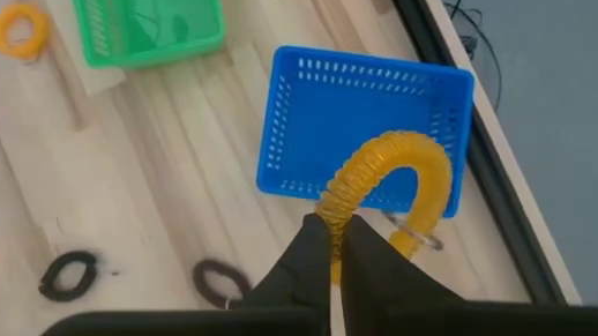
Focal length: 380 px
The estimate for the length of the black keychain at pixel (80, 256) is 6 cm.
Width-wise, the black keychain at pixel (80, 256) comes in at 4 cm.
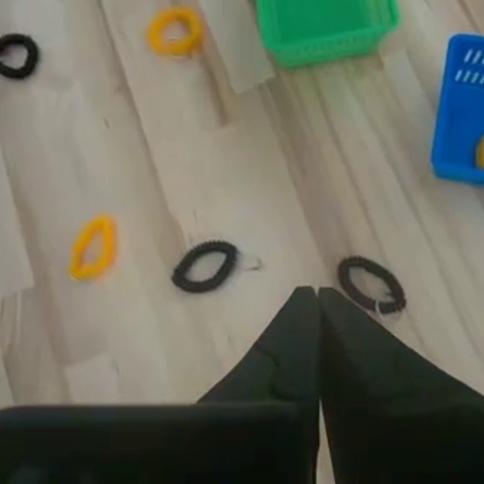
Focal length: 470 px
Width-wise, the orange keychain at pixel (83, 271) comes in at 4 cm.
